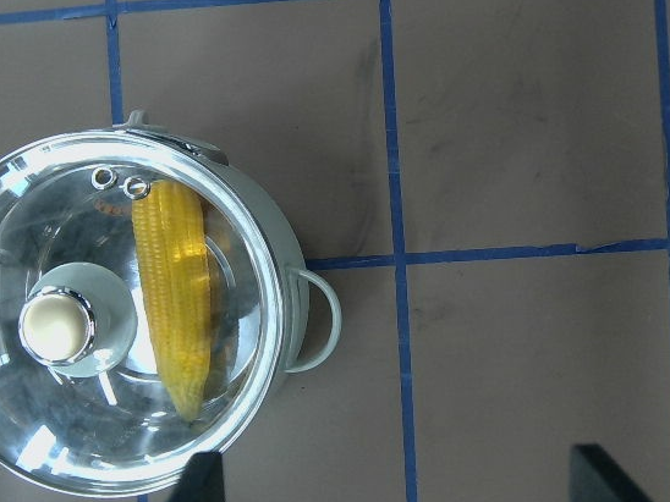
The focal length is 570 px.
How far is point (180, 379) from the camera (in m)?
0.414
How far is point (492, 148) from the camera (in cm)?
48.7
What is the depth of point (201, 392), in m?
0.419
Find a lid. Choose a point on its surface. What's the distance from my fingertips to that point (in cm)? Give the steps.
Where the fingertips would meet: at (392, 458), depth ≈ 16.0 cm
Lid: at (78, 446), depth ≈ 39.5 cm
Ahead = object depth - fingertip depth = 39.5 - 16.0 = 23.5 cm
Right of the fingertips ≈ -20.4 cm
Down from the fingertips ≈ 8.0 cm
Distance = sqrt(ahead^2 + right^2 + down^2) = sqrt(23.5^2 + (-20.4)^2 + 8.0^2) = 32.1 cm
